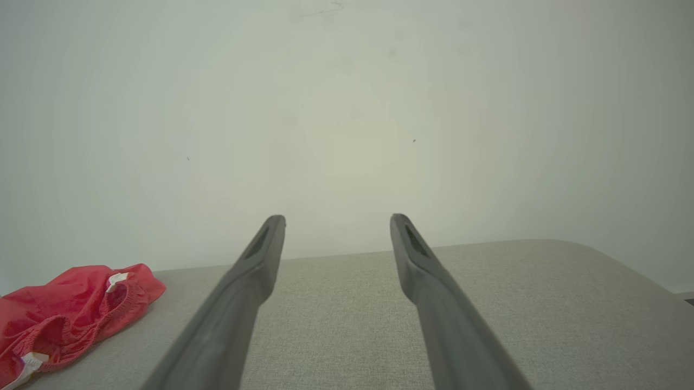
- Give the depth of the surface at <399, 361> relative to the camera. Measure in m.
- Estimated at 0.273 metres.
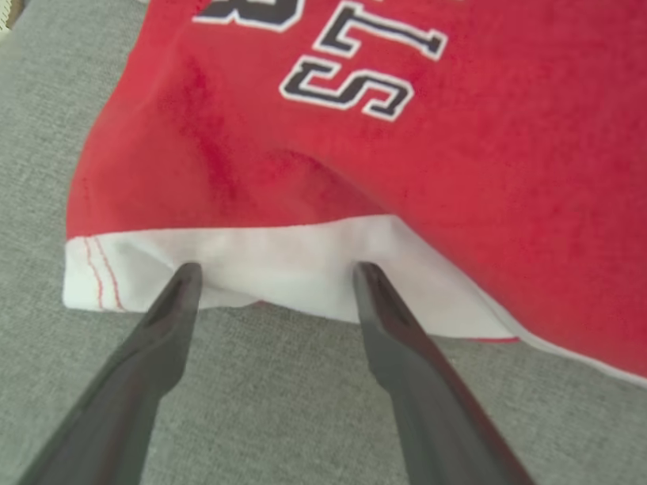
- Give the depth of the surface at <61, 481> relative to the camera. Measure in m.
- Estimated at 0.051 metres.
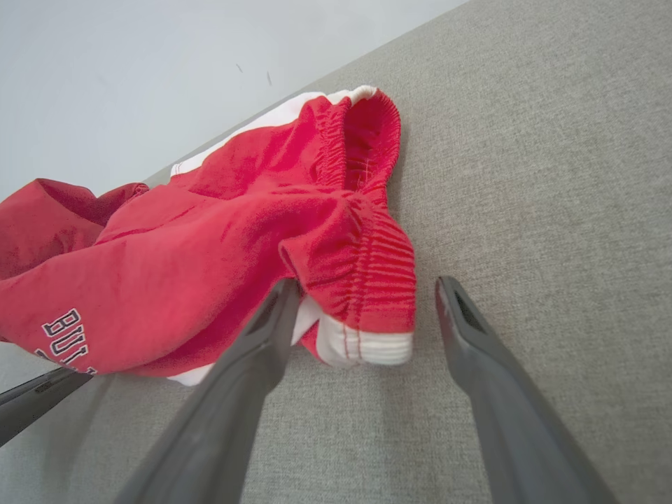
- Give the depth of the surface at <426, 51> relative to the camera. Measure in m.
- Estimated at 0.270 metres.
